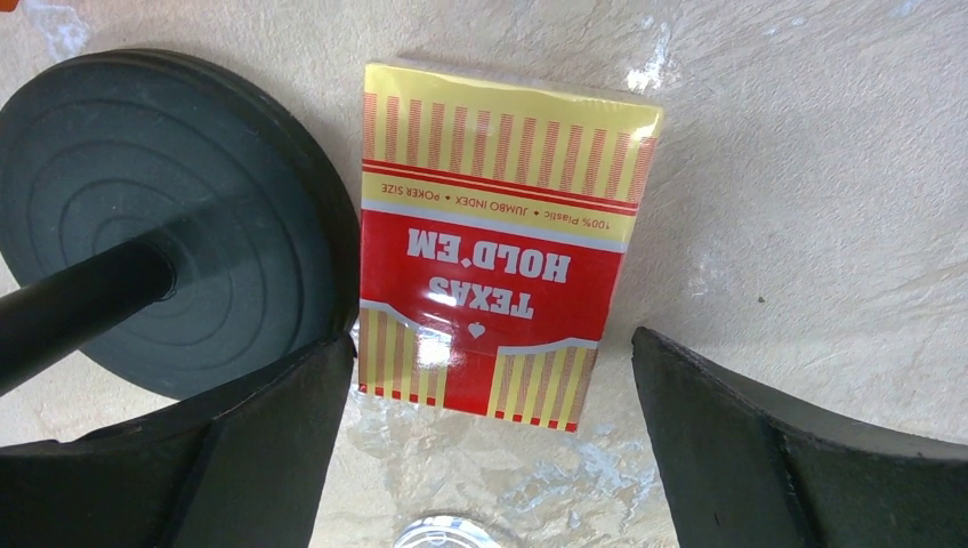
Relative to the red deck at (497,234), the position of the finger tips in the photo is lower.
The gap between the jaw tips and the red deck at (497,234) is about 2 inches.
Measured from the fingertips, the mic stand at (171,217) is 4 inches away.
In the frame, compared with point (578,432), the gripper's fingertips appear higher.
